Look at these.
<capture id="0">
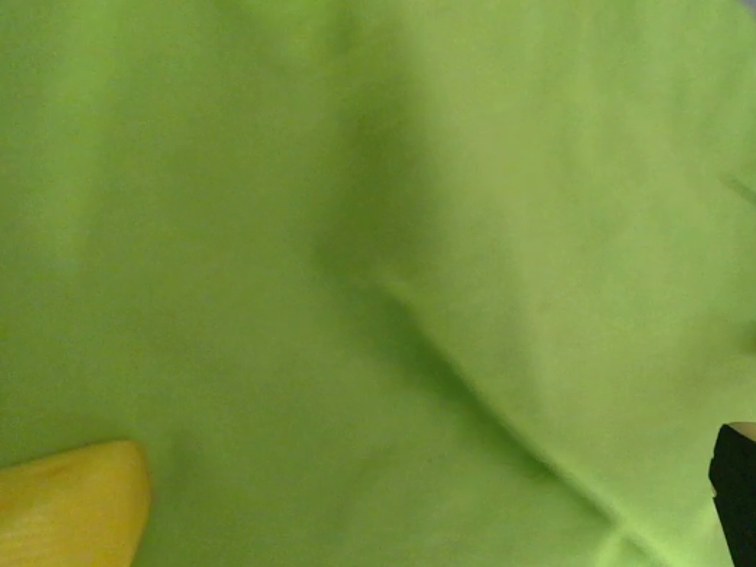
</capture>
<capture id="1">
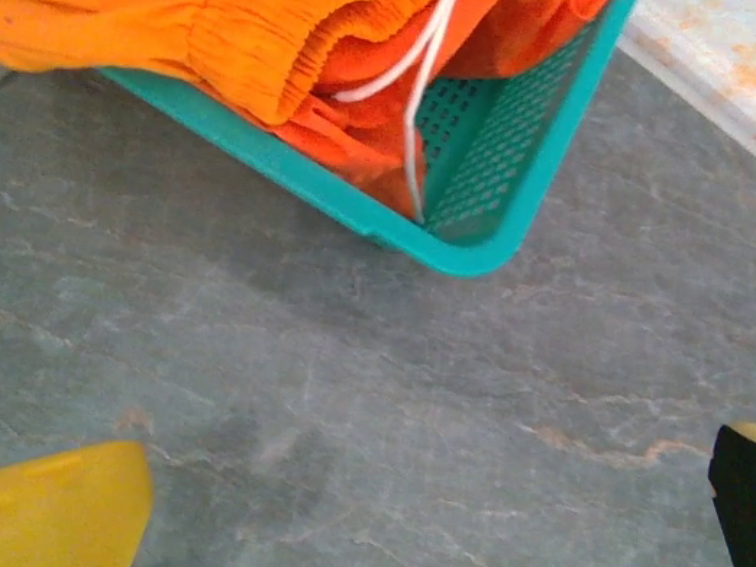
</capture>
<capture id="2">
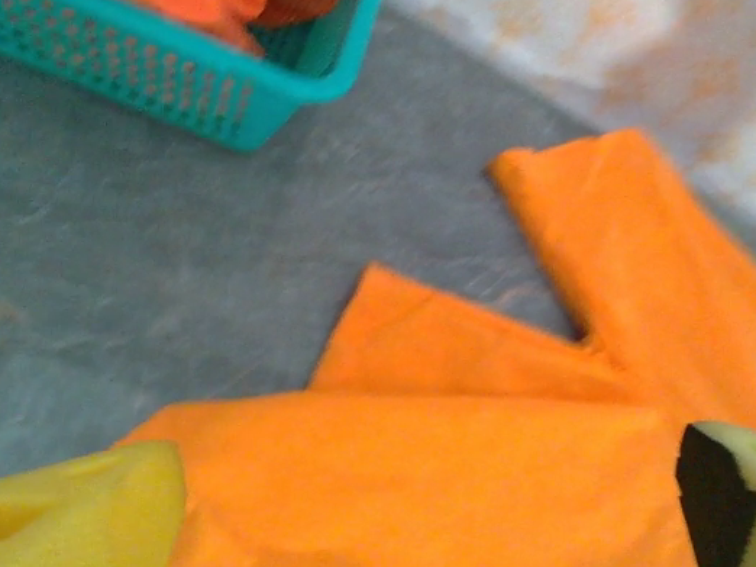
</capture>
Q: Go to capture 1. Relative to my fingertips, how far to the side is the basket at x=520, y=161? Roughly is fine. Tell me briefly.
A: Something like 5 centimetres right.
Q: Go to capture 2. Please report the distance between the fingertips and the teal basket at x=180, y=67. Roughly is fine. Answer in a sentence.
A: Distance is 28 centimetres.
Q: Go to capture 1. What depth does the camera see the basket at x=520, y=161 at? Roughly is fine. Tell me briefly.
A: 29 centimetres.
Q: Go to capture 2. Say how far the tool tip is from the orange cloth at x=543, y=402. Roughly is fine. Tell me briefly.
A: My estimate: 29 centimetres.
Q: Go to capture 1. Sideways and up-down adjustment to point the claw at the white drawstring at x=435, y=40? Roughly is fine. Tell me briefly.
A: 0 centimetres right and 4 centimetres up, then it's aligned.
